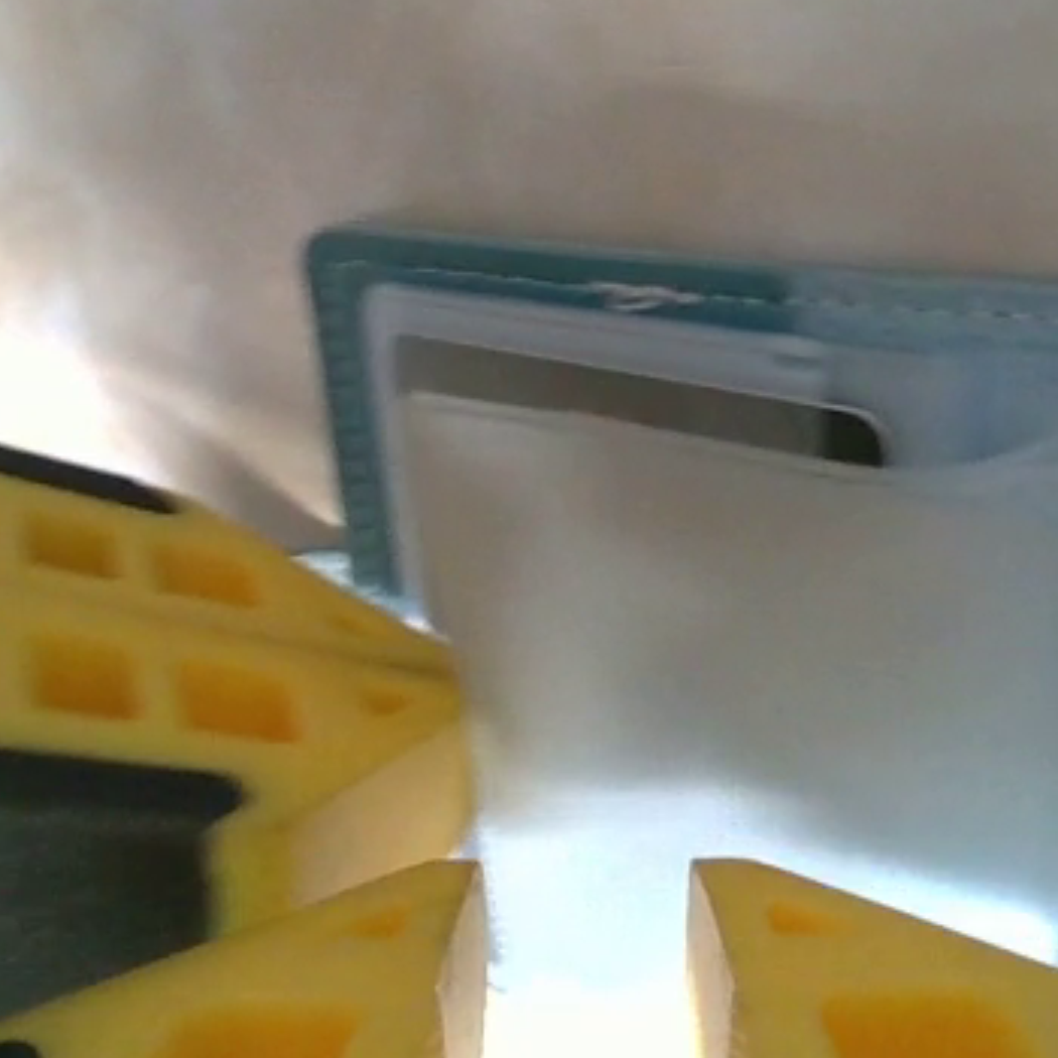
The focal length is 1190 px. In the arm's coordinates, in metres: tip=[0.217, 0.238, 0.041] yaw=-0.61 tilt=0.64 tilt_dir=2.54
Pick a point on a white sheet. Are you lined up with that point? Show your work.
White sheet: at (763, 606)
Spot straight below the gripper: (759, 734)
Gap right in the picture ≈ -0.002 m
Gap up in the picture ≈ 0.013 m
Picture right, in the arm's axes = (cos(yaw), sin(yaw)) = (cos(-0.61), sin(-0.61)) = (0.820, -0.573)
Picture up, in the arm's axes = (-sin(yaw), cos(yaw)) = (0.573, 0.820)
Move = gap right × picture right + gap up × picture up = -0.002 × (0.820, -0.573) + 0.013 × (0.573, 0.820) = (0.006, 0.012) m
Target = tip + move = (0.217, 0.238) + (0.006, 0.012) = (0.223, 0.250) m
Distance to move = √(0.006² + 0.012²) = 0.013 m
Lined up (within 0.02 m)? 0.013 < 0.02, so yes
